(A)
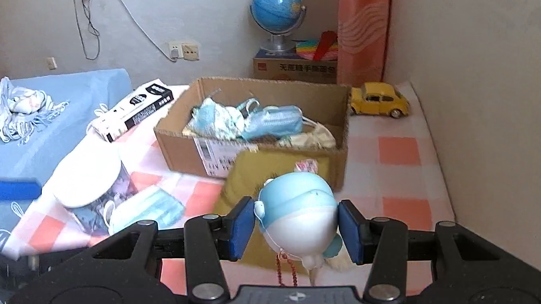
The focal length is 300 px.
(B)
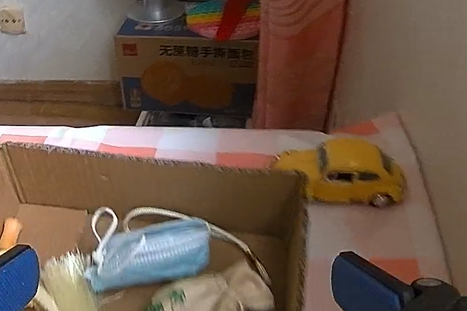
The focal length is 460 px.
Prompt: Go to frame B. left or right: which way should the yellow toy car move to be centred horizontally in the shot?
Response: left

